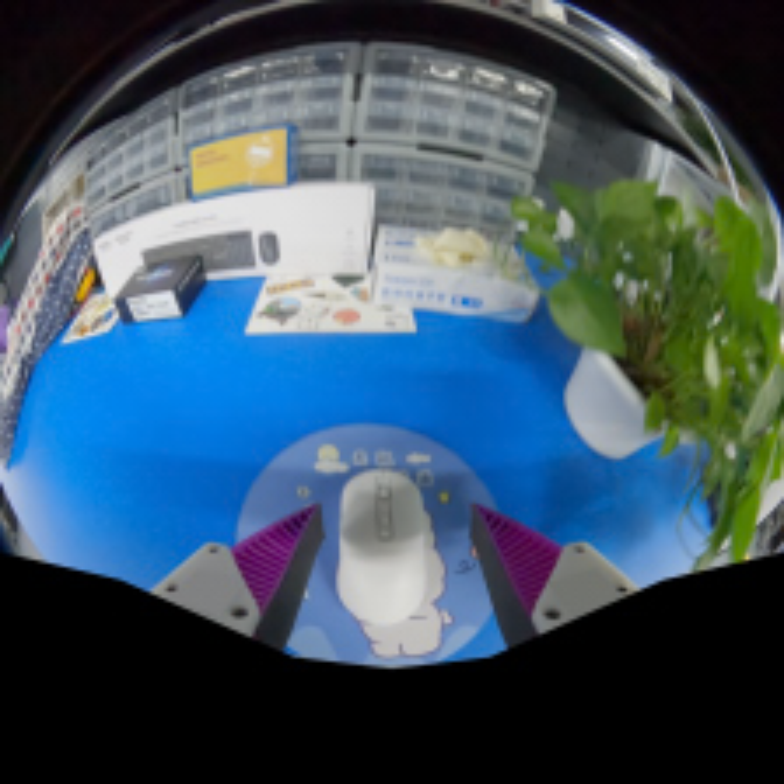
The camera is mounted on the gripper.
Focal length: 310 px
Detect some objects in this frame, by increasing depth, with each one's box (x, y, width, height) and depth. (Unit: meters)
- white computer mouse: [336, 469, 94, 157]; 0.189 m
- yellow box: [189, 126, 109, 74]; 0.267 m
- small black box: [116, 256, 90, 66]; 0.310 m
- white keyboard box: [94, 182, 280, 116]; 0.363 m
- sticker sheet: [245, 276, 171, 60]; 0.376 m

